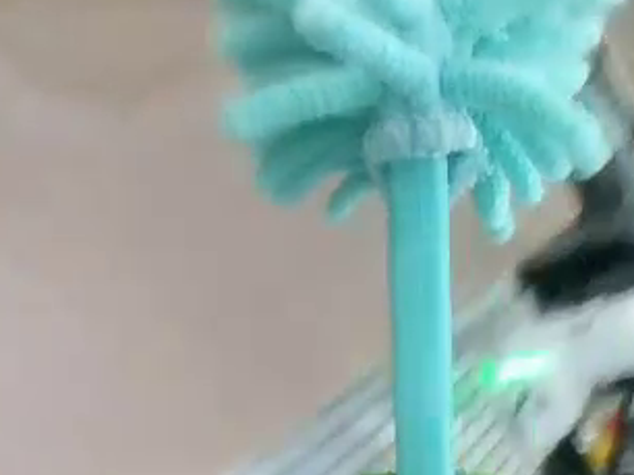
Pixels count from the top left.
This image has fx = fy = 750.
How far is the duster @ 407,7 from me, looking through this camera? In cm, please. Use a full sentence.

Looking through the camera, the duster @ 407,7 is about 11.8 centimeters away.

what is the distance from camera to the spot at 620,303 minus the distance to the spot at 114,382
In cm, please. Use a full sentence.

The spot at 620,303 is farther from the camera than the spot at 114,382 by 47.9 centimeters.

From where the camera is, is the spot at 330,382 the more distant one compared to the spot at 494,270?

No.

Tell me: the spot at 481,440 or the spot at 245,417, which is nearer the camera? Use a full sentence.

Between the spot at 481,440 and the spot at 245,417, the lens is nearest to the spot at 245,417.

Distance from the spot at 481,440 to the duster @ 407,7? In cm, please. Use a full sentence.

The straight-line distance between the duster @ 407,7 and the spot at 481,440 is 101.1 centimeters.

